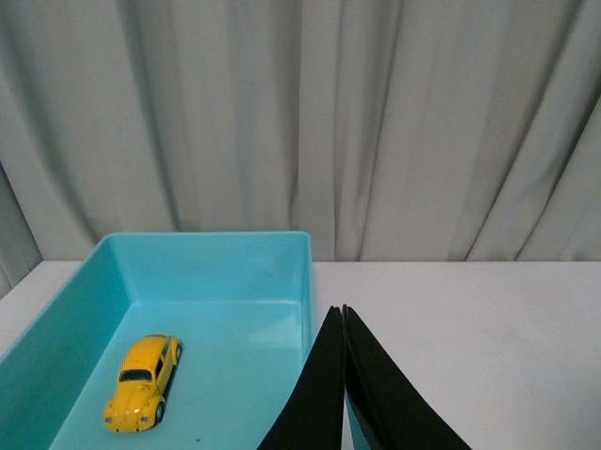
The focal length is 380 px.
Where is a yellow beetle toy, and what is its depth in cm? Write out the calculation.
Position in the image: (143, 382)
Edges: (118, 376), (166, 390)
Apparent size = √((166 - 118)² + (390 - 376)²) = 50 px
Actual size ≈ 4.5 cm
Depth = focal length × actual size / apparent size = 380 × 4.5 / 50 = 34.2 cm
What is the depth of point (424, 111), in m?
0.422
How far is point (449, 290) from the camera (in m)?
0.509
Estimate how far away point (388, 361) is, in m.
0.077
